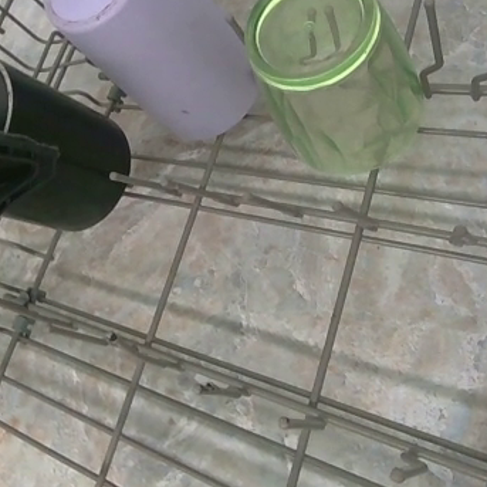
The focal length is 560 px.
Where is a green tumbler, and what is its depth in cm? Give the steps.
Position in the image: (334, 67)
Edges: (267, 101), (402, 40)
Apparent size = sqrt((402 - 267)^2 + (101 - 40)^2) = 148 px
Real size: about 6.9 cm
Depth = focal length * real size / apparent size = 560 * 6.9 / 148 = 26.1 cm
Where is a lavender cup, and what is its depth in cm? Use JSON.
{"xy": [149, 31], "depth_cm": 27.8}
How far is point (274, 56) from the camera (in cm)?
26.1
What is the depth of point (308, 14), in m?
0.26
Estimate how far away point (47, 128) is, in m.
0.30
